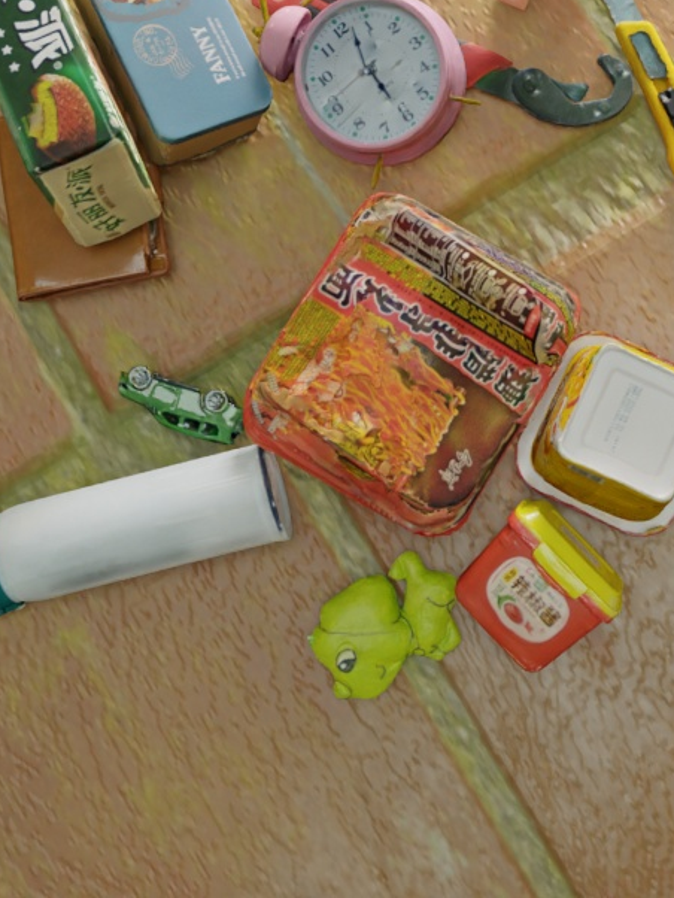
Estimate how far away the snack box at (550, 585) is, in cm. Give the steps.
Endpoints: (511, 512), (615, 616)
Real span ≈ 9.5 cm
Apparent span = √((615 - 511)² + (616 - 512)²) = 147 px
Focal length ≈ 1370 px
Depth = focal length × real span / apparent span = 1370 × 9.5 / 147 = 88.5 cm
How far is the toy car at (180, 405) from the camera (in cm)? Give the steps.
Endpoints: (119, 387), (242, 425)
Real span ≈ 8.6 cm
Apparent span = √((242 - 119)² + (425 - 387)²) = 129 px
Depth = focal length × real span / apparent span = 1370 × 8.6 / 129 = 91.3 cm
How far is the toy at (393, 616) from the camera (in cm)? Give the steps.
Endpoints: (316, 659), (455, 578)
Real span ≈ 10.5 cm
Apparent span = √((455 - 316)² + (659 - 578)²) = 161 px
Depth = focal length × real span / apparent span = 1370 × 10.5 / 161 = 89.3 cm
